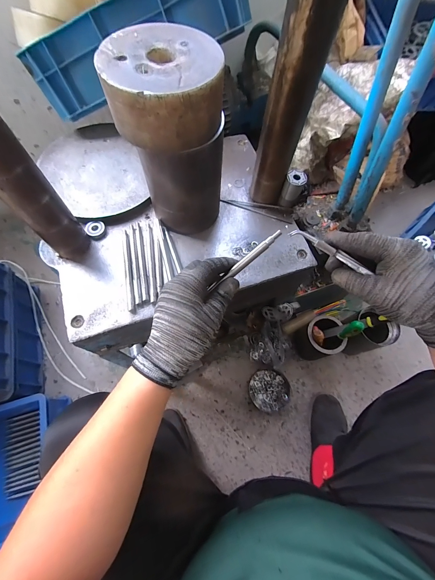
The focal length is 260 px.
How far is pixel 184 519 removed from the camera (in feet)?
1.15

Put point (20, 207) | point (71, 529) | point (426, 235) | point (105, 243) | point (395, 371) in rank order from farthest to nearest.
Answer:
1. point (426, 235)
2. point (395, 371)
3. point (105, 243)
4. point (20, 207)
5. point (71, 529)

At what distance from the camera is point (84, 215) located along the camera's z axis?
486 mm

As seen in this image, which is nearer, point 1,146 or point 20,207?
point 1,146

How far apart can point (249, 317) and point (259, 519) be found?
1.544 ft

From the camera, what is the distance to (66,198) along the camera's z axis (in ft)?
1.64

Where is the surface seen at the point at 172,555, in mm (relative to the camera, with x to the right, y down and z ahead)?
(-56, 333, 322)

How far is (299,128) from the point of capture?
0.40m

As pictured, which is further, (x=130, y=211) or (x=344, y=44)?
(x=344, y=44)

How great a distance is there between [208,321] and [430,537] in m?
0.40

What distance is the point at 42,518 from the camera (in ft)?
0.78

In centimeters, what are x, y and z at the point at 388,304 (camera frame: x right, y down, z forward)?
(18.2, 1.6, 27.2)

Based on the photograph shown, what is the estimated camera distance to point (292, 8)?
27.8 cm

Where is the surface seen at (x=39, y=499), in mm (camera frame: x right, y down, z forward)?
(-175, 206, 252)

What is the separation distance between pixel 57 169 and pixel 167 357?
1.610 feet

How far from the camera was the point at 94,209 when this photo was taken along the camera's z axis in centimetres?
49.3

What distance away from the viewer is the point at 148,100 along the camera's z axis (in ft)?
0.90

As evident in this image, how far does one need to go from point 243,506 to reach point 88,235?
510mm

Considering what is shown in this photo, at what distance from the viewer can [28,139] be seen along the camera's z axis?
81.0 cm

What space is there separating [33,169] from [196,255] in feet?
0.88

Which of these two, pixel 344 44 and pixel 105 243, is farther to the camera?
pixel 344 44

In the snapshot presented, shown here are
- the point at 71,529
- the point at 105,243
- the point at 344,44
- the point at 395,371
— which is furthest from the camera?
the point at 395,371

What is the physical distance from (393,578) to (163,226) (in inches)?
21.48
